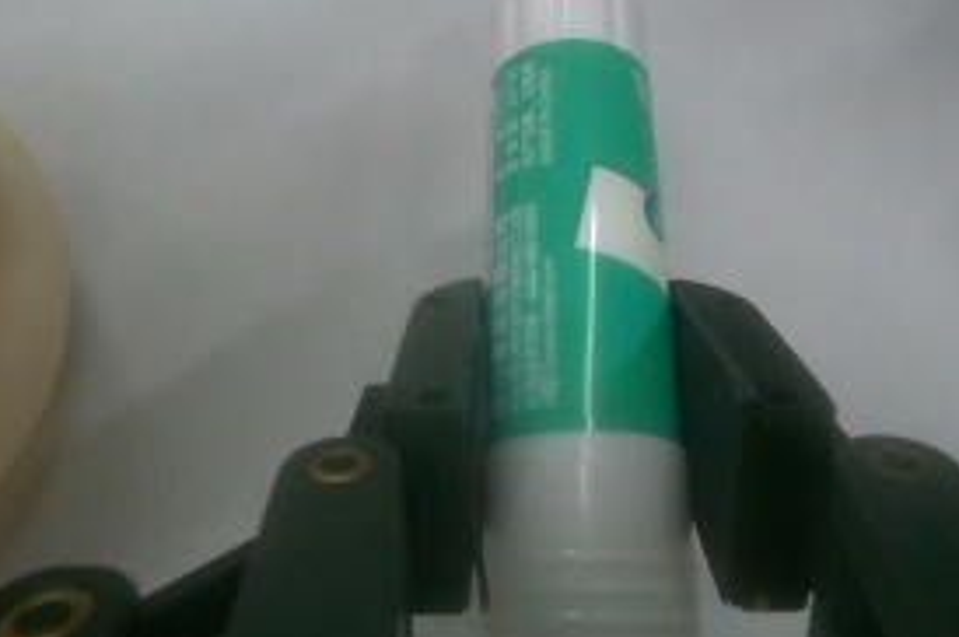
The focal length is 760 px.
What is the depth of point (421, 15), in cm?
17.5
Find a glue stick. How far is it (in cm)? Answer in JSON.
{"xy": [589, 568], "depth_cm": 7.1}
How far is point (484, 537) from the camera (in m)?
0.08
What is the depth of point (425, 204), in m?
0.15
